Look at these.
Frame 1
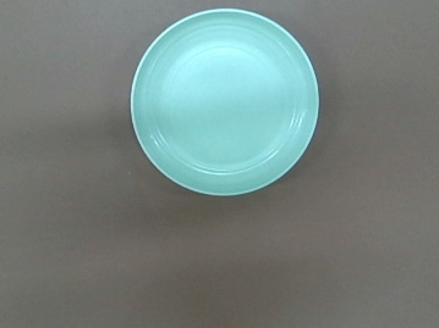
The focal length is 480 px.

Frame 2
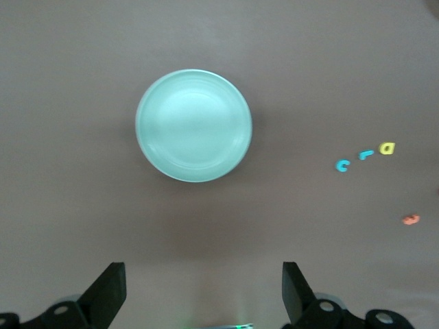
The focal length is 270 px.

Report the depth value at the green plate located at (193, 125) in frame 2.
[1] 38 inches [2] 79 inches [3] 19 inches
[3]
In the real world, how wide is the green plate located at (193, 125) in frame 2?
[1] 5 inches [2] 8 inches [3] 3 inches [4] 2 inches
[2]
